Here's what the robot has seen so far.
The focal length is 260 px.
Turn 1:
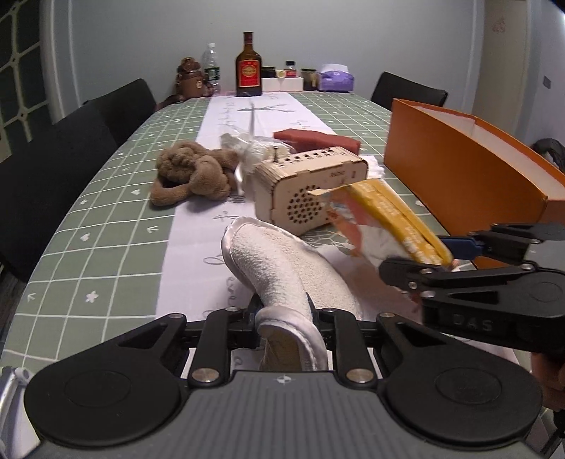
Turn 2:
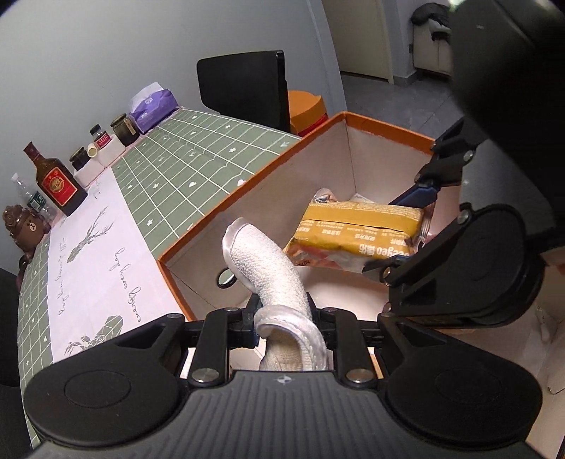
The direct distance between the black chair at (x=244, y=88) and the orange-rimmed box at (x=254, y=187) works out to 46 cm.
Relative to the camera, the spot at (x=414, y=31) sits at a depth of 154 cm.
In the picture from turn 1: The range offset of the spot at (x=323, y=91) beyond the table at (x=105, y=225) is 71 cm.
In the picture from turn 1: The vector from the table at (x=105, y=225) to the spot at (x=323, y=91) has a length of 101 cm.
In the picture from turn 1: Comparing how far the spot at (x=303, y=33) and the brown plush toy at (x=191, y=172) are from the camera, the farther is the spot at (x=303, y=33).
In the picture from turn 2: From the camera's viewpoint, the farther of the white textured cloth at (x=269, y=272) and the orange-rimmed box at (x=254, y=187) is the orange-rimmed box.
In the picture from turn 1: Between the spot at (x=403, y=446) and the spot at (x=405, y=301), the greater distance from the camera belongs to the spot at (x=405, y=301).
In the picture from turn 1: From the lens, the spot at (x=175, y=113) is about 71 cm away.
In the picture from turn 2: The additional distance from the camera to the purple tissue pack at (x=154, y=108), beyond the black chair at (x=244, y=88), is 15 cm.
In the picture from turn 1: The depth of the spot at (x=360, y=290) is 22 cm.
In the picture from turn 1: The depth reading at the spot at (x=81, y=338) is 16 cm.
